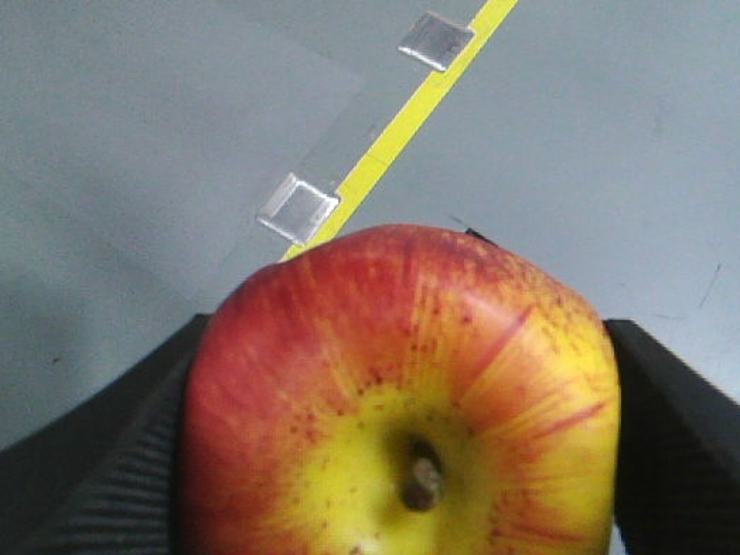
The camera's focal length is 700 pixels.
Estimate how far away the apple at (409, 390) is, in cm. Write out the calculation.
Physical size ≈ 6.1 cm
Edges: (187, 390), (617, 390)
Size in the image = 617 − 187 = 430 px
Distance = focal length × physical size / size in the image = 700 × 6.1 / 430 = 9.9 cm
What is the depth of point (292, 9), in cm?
149.5
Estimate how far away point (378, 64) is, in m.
1.400
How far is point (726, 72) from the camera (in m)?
1.300
